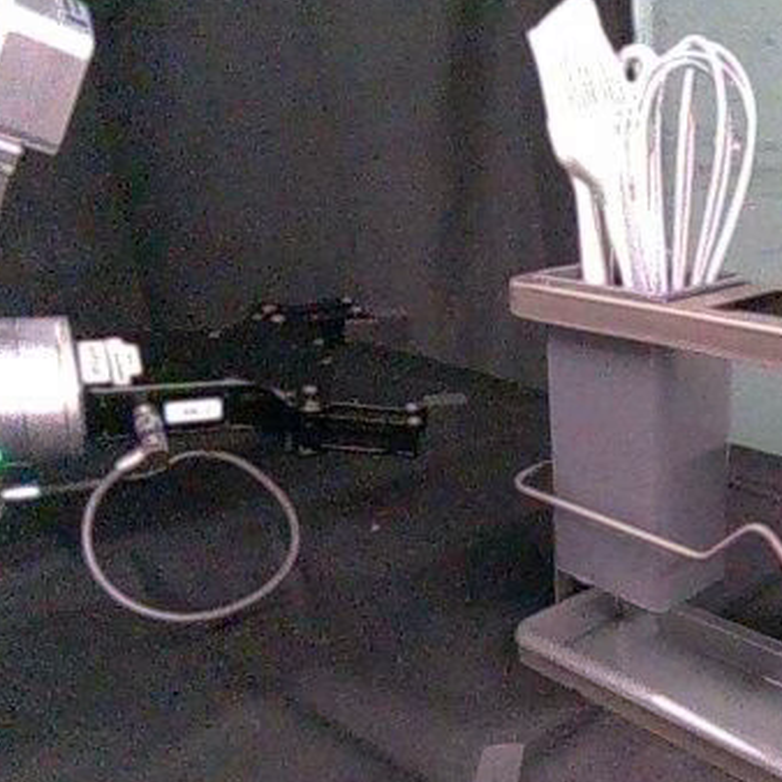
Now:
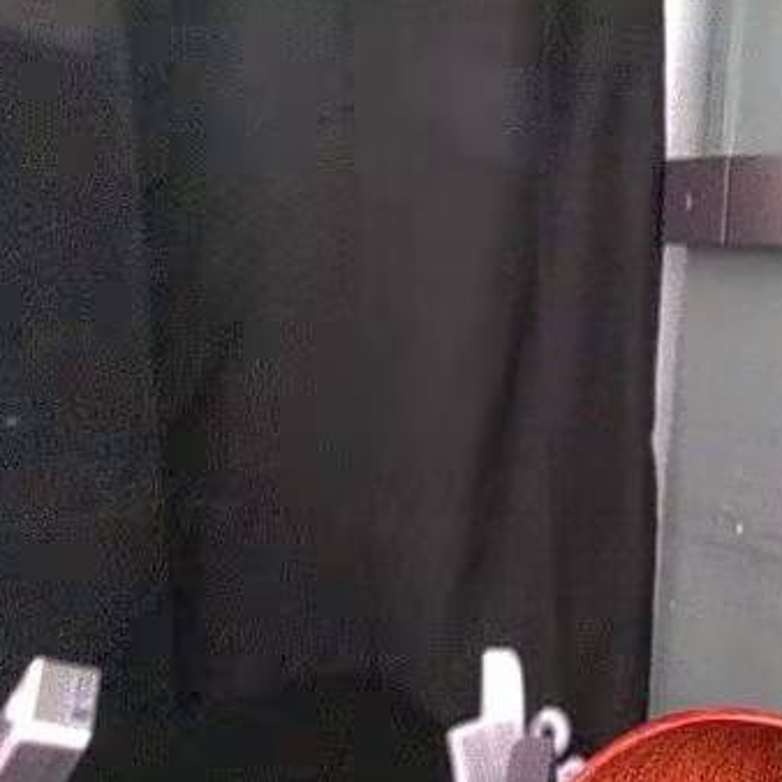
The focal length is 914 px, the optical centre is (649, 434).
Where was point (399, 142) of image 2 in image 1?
out of view
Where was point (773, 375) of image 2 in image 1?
out of view
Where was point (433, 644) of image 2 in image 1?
[425, 307]
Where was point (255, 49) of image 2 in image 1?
out of view
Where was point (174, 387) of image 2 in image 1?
out of view
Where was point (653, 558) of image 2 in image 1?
hidden
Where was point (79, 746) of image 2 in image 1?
[82, 50]
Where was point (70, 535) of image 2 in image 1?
hidden
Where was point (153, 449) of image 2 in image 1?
hidden
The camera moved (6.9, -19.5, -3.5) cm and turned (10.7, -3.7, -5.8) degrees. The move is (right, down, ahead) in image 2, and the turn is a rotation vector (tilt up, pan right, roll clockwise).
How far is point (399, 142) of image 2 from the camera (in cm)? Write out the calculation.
Match in image 1: out of view, so can't triangulate
Depth by eye ~ 83.6 cm
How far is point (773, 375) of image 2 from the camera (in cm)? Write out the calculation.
Match in image 1: out of view, so can't triangulate
Depth by eye ~ 91.5 cm
